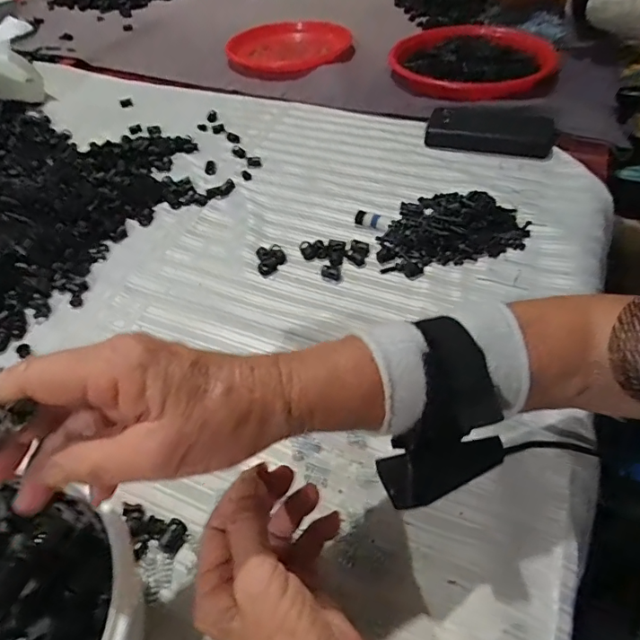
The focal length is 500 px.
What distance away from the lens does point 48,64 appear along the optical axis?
0.821m

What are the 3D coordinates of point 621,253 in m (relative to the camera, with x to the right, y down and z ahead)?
(0.450, -0.099, 0.749)

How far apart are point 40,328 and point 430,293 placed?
363mm

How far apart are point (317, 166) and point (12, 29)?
1.666ft

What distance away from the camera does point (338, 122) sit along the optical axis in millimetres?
662

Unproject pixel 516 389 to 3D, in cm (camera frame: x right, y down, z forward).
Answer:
(10.6, 3.7, 27.0)

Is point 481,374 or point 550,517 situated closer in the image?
point 481,374

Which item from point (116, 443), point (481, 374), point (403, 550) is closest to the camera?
point (116, 443)

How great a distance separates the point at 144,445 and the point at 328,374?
0.290 ft

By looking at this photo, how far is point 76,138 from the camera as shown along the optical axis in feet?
2.255

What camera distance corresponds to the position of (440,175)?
56.5 centimetres

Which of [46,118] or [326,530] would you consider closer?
[326,530]

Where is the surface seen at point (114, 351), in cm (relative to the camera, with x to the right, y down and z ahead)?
(-8.4, 1.3, 20.4)

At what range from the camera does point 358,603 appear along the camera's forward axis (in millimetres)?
308

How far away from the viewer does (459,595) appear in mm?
299

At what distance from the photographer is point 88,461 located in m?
0.203

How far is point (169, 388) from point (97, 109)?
26.98 inches

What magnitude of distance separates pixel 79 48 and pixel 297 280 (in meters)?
0.718

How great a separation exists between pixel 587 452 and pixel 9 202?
0.618 meters

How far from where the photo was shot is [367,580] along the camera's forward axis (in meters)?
0.315

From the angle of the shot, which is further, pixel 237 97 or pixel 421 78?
pixel 237 97

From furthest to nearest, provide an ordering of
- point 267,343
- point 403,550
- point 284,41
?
point 284,41 > point 267,343 > point 403,550

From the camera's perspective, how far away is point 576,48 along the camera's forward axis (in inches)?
23.66
